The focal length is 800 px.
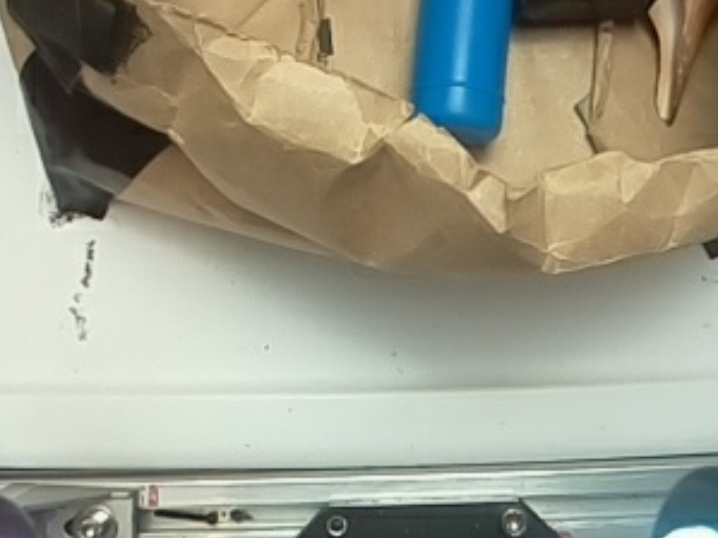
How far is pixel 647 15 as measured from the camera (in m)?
0.290

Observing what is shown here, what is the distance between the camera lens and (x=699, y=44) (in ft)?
0.947

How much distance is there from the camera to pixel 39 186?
28.6 centimetres

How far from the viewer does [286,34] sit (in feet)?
0.959

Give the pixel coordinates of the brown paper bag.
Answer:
(318, 152)

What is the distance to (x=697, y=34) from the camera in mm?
284

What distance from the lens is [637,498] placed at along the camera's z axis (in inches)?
11.32
